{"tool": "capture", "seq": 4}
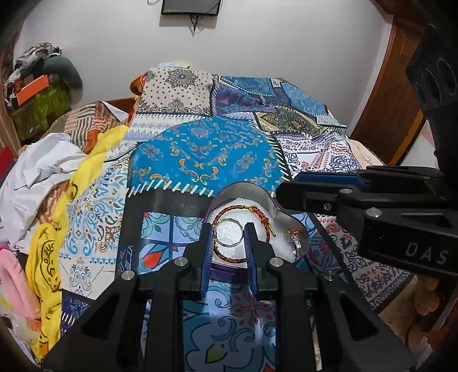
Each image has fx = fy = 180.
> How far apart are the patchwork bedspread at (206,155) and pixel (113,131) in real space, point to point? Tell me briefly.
Looks like 32.3 cm.
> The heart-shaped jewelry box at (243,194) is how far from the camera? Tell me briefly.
Depth: 18.2 cm.
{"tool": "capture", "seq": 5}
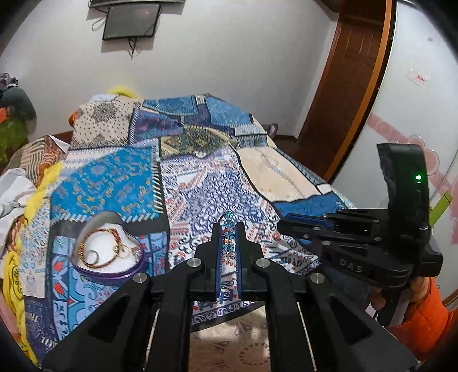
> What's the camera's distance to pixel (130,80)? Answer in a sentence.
The depth is 103.3 cm.
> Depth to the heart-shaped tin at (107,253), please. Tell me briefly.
16.6 cm.
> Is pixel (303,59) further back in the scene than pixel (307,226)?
yes
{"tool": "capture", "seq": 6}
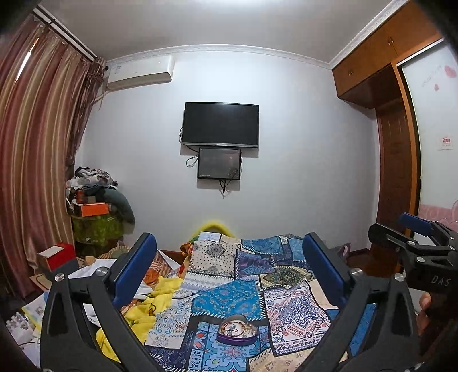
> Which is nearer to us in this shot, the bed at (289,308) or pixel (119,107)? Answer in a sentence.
That's the bed at (289,308).
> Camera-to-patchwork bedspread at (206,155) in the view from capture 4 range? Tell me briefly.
Maybe 24.7 cm.
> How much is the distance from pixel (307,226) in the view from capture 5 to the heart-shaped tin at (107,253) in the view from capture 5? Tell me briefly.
Around 23.1 cm.
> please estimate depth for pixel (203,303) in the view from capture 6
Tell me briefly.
Maybe 43.5 cm.
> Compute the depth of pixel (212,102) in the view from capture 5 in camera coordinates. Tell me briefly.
Estimated at 78.1 cm.
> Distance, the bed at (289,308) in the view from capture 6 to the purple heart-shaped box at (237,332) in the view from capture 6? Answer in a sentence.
My estimate is 16.1 cm.
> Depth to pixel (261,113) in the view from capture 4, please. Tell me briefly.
43.1 cm from the camera.
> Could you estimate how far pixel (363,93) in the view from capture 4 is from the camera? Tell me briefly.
Looks like 146.5 cm.
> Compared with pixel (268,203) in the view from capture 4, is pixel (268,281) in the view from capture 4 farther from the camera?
no
